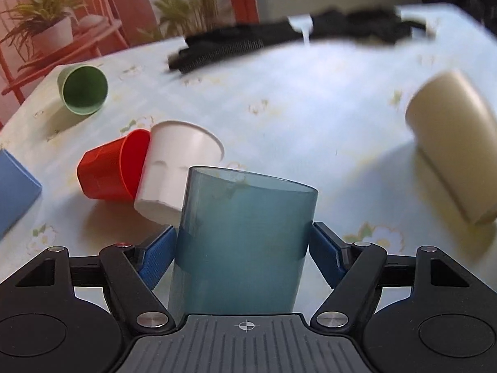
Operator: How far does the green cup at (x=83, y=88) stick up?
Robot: 6.4 centimeters
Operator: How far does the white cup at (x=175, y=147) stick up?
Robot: 6.1 centimeters
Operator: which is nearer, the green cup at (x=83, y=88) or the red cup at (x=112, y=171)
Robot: the red cup
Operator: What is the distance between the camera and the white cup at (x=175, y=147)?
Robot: 22.4 centimeters
